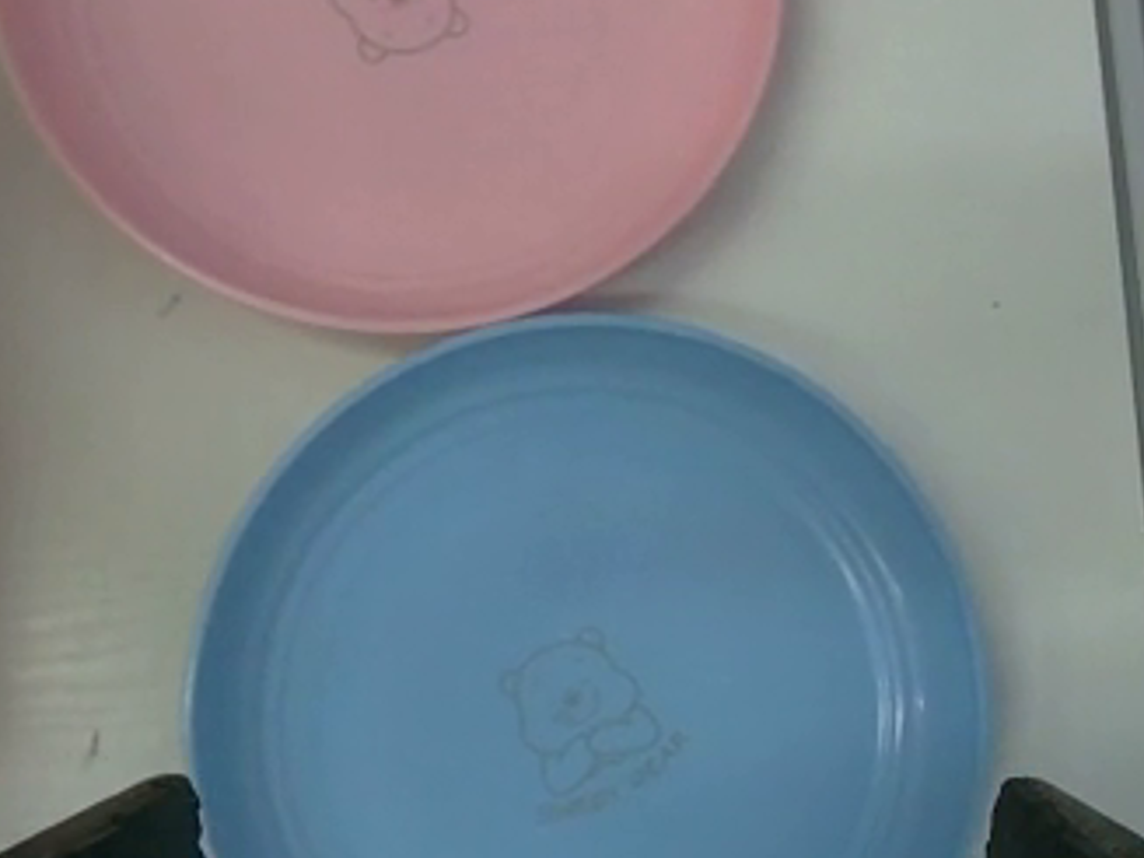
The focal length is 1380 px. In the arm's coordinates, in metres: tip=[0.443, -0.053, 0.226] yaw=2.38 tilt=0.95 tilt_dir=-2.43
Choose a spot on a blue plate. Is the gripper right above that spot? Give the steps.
Blue plate: at (589, 705)
Spot straight below the gripper: (517, 765)
Offset right in the image: about 0.019 m
Offset up in the image: about 0.015 m
Image right, in the arm's axes = (cos(yaw), sin(yaw)) = (cos(2.38), sin(2.38)) = (-0.724, 0.690)
Image up, in the arm's axes = (-sin(yaw), cos(yaw)) = (-0.690, -0.724)
Move = offset right * image right + offset up * image up = 0.019 * (-0.724, 0.690) + 0.015 * (-0.690, -0.724) = (-0.024, 0.002) m
New position = tip + move = (0.443, -0.053) + (-0.024, 0.002) = (0.419, -0.051) m
Distance to move = sqrt((-0.024)^2 + 0.002^2) = 0.024 m
Lined up (within 0.02 m)? 0.024 >= 0.02, so no
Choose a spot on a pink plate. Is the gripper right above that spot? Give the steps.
Pink plate: at (393, 64)
Spot straight below the gripper: (517, 765)
Offset right in the image: about -0.033 m
Offset up in the image: about 0.183 m
Image right, in the arm's axes = (cos(yaw), sin(yaw)) = (cos(2.38), sin(2.38)) = (-0.724, 0.690)
Image up, in the arm's axes = (-sin(yaw), cos(yaw)) = (-0.690, -0.724)
Move = offset right * image right + offset up * image up = -0.033 * (-0.724, 0.690) + 0.183 * (-0.690, -0.724) = (-0.102, -0.155) m
New position = tip + move = (0.443, -0.053) + (-0.102, -0.155) = (0.341, -0.208) m
Distance to move = sqrt((-0.102)^2 + (-0.155)^2) = 0.186 m
Lined up (within 0.02 m)? 0.186 >= 0.02, so no
